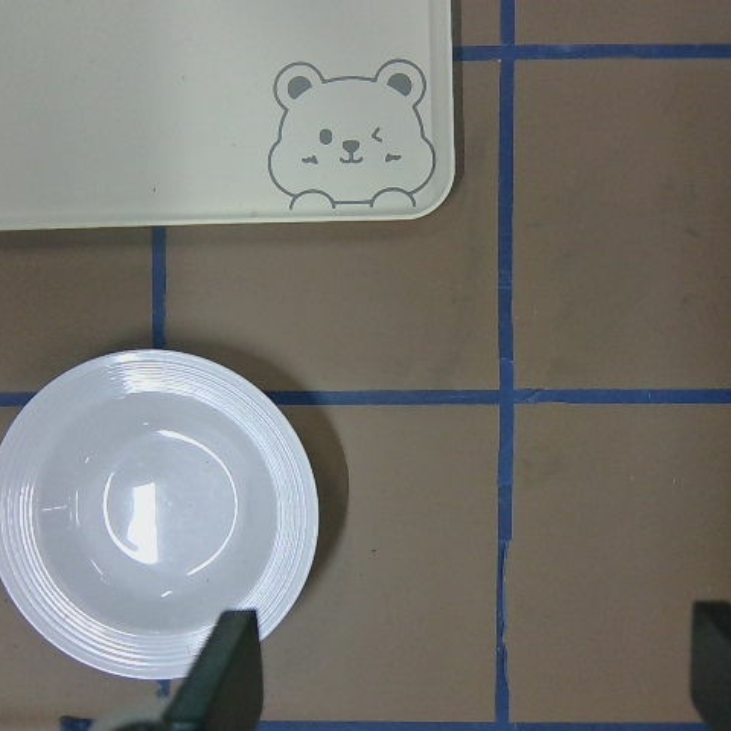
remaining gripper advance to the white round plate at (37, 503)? 31.5 cm
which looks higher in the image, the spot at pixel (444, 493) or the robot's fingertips the spot at pixel (444, 493)
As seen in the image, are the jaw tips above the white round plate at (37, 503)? no
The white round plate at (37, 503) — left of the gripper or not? yes
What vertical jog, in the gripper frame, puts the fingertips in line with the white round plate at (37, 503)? down by 7.2 cm
